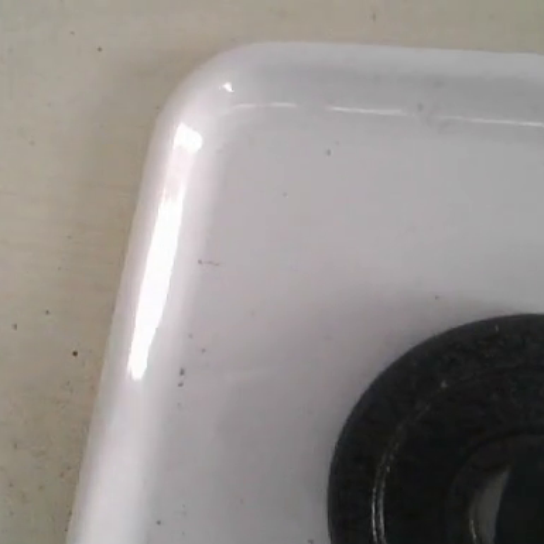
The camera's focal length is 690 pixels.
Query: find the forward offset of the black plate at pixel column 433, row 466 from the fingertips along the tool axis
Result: 32mm.
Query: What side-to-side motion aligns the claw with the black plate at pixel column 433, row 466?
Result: 49mm right.
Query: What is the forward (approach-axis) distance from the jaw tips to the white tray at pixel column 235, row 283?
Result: 77mm.
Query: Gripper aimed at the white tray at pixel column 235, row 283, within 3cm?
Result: Yes.
